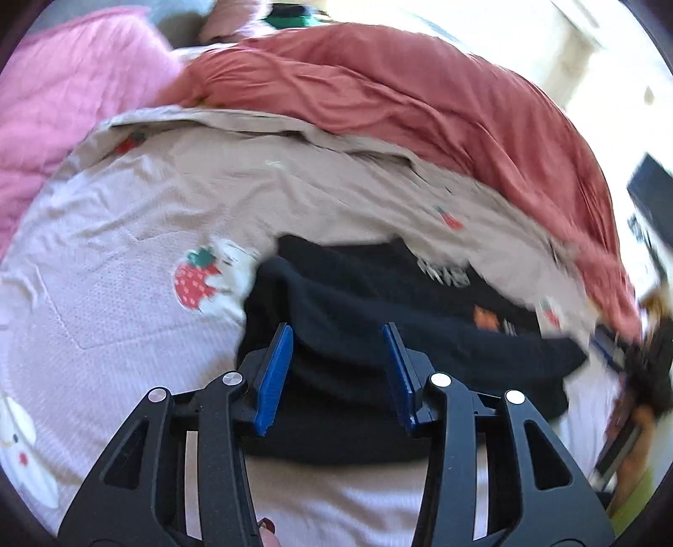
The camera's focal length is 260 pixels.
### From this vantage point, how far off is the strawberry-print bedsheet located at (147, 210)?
about 0.240 metres

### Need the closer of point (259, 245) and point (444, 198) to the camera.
point (259, 245)

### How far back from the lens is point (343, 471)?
about 0.148 metres

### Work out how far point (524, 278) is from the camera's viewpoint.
about 0.419 metres

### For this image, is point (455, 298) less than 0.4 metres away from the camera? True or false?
true

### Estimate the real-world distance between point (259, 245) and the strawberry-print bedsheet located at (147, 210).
about 0.149 metres

